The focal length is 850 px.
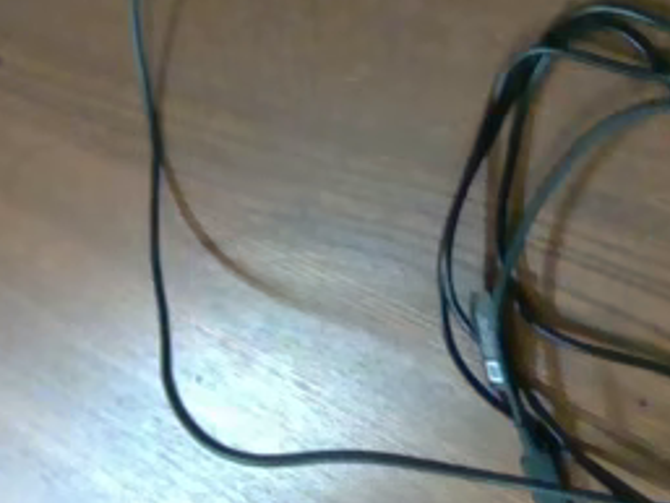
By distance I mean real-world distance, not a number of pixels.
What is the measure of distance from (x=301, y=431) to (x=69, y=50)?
21.3 centimetres

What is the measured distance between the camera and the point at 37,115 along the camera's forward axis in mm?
450

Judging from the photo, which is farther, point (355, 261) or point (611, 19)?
point (355, 261)

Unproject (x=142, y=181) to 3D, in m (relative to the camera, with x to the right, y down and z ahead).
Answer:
(-0.085, -0.031, 0.405)

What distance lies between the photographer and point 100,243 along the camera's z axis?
43.0 centimetres

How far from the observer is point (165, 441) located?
1.368 feet

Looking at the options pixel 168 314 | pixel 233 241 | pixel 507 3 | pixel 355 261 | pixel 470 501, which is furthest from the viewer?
pixel 168 314

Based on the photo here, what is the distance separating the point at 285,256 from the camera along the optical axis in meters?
0.353

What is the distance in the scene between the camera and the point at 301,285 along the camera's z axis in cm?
34.8

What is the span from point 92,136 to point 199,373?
0.124 meters

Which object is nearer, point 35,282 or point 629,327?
point 629,327

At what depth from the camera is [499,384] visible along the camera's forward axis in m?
0.286

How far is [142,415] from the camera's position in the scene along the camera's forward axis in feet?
1.395

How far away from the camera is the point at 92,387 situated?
449 millimetres

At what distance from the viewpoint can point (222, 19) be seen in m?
0.361

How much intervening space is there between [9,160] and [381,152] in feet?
0.789

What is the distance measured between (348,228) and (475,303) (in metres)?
0.063

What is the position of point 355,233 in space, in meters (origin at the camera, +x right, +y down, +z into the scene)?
(0.009, -0.007, 0.327)

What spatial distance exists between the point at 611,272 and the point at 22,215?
12.78 inches

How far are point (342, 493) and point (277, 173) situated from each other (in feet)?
0.436

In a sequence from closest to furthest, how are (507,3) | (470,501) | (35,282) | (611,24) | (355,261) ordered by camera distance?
(611,24)
(507,3)
(470,501)
(355,261)
(35,282)

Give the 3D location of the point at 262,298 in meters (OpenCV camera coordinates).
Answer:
(-0.029, 0.020, 0.364)

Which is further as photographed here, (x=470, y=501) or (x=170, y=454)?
(x=170, y=454)
